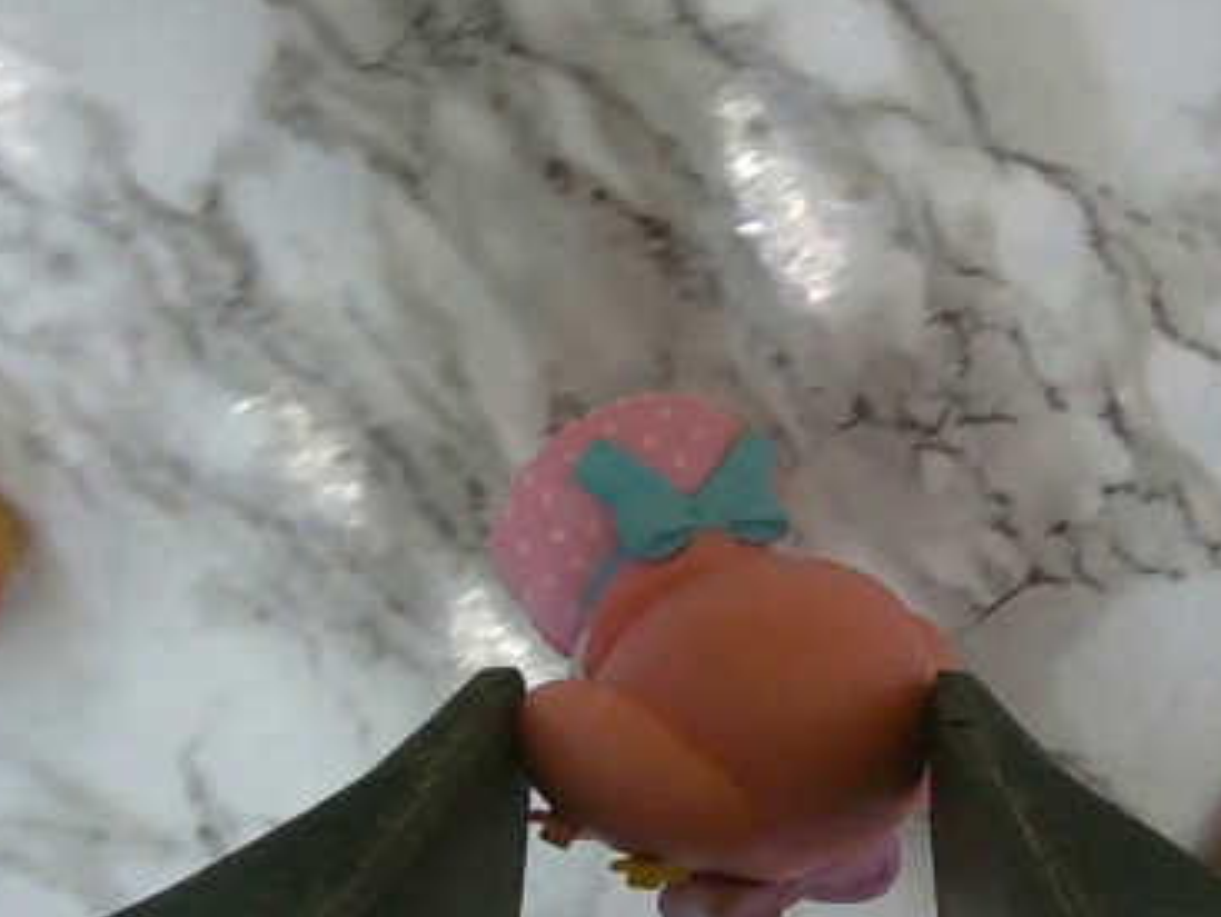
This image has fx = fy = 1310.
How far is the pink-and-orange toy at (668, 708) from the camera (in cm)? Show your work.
Real size ≈ 3.8 cm
Opposite edges: (544, 819), (831, 565)
Apparent size = √((831 − 544)² + (819 − 565)²) = 383 px
Distance = focal length × real size ÷ apparent size = 1310 × 3.8 ÷ 383 = 13.0 cm
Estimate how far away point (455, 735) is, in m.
0.121
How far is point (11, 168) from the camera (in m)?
0.161
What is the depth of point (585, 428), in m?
0.159
